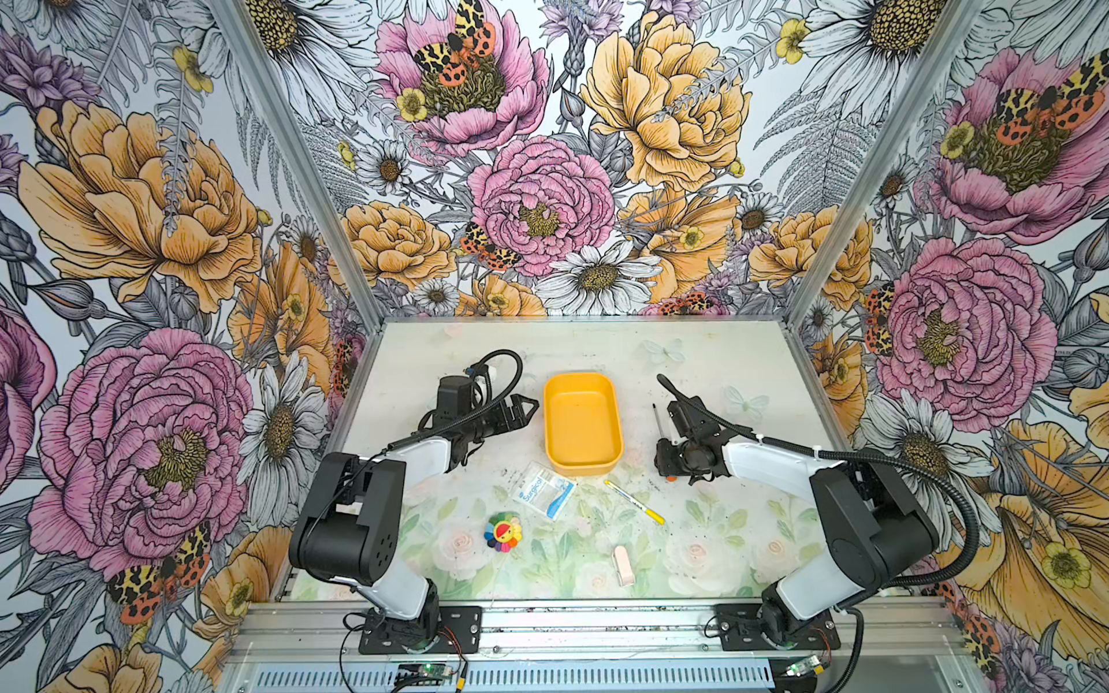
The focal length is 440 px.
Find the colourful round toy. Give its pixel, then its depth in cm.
(503, 531), 84.9 cm
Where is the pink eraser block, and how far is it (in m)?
(626, 573), 0.791 m
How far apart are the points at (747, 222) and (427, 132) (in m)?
0.742
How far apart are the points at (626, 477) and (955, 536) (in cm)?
57.9
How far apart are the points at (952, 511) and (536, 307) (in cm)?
99.5
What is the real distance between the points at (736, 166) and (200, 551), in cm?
120.5
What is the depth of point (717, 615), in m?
0.766
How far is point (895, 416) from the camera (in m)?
0.900
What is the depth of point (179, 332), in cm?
64.1
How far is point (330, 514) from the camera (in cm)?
47.7
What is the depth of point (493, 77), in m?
0.822
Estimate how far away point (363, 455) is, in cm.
52.5
